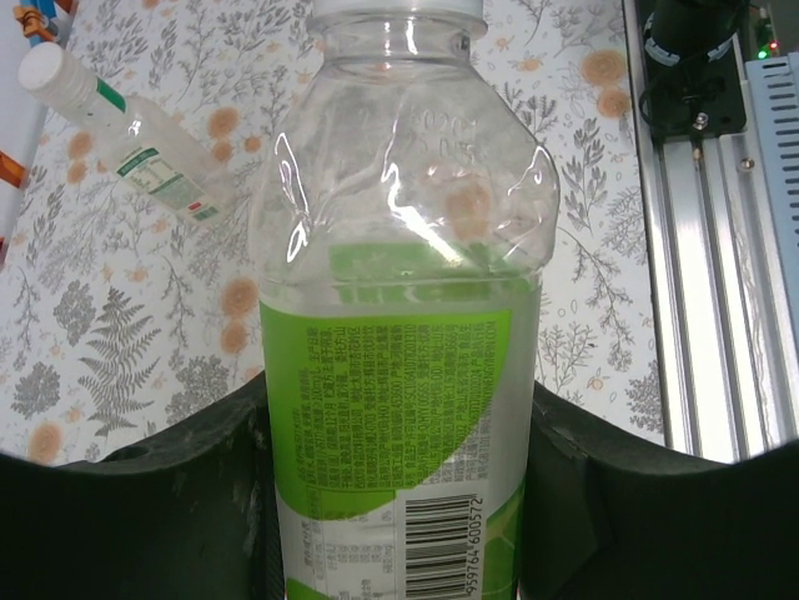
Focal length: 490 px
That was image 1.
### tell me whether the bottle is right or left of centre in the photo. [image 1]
Left.

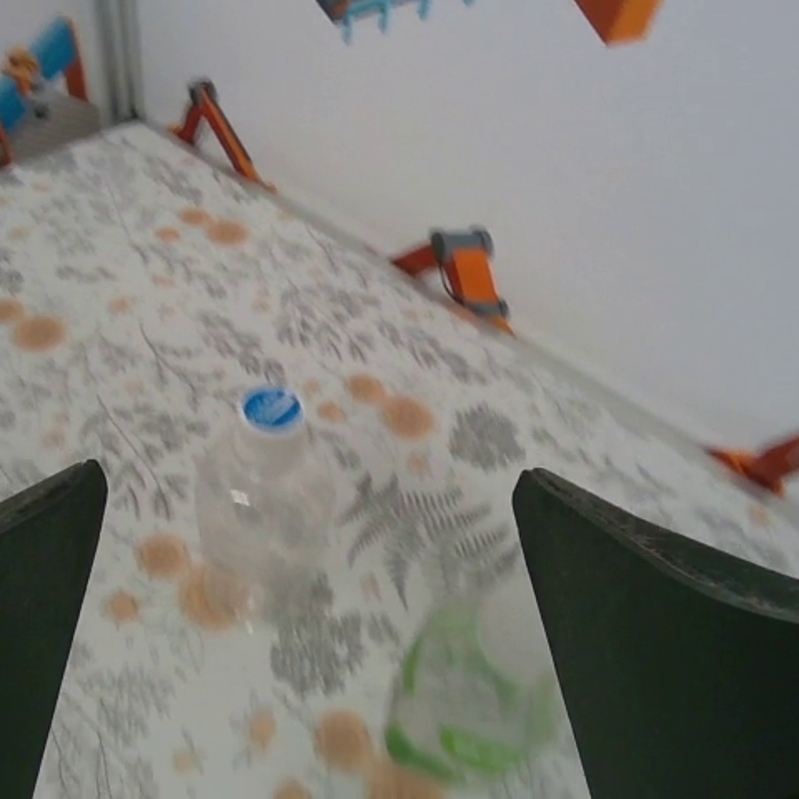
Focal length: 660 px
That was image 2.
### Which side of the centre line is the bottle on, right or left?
Left.

